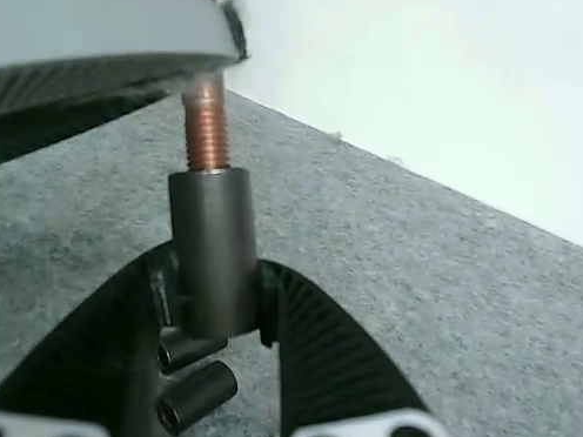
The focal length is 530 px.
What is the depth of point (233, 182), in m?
0.110
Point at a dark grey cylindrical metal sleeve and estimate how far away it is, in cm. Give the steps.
Pixel: (210, 202)
Endpoints: (208, 172), (222, 337)
Span in pixels = √((222 − 208)² + (337 − 172)²) = 166 px
Physical span ≈ 3.4 cm
Distance = focal length × physical span / span in pixels = 530 × 3.4 / 166 = 10.9 cm
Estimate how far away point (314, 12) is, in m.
0.494
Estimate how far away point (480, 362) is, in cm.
29.6
